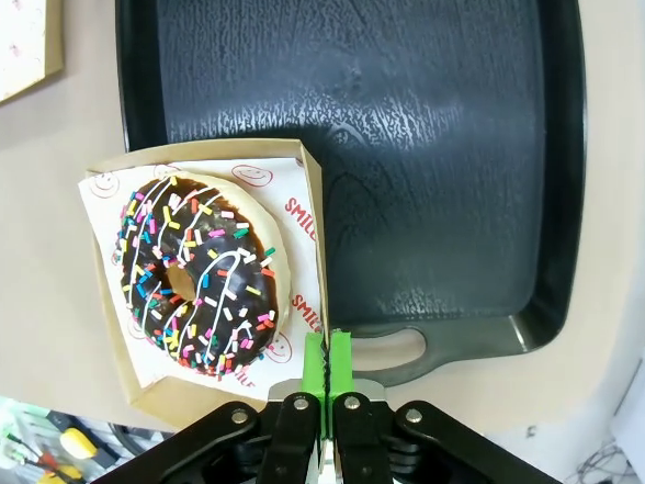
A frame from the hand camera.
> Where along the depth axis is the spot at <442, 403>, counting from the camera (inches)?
12.1 in
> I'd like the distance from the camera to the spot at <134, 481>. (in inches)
2.8 in
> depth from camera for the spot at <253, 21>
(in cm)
21.9 cm
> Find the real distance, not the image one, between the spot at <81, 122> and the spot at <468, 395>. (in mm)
378 mm
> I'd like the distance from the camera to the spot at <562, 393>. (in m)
0.299 m
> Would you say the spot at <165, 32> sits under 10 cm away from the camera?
no
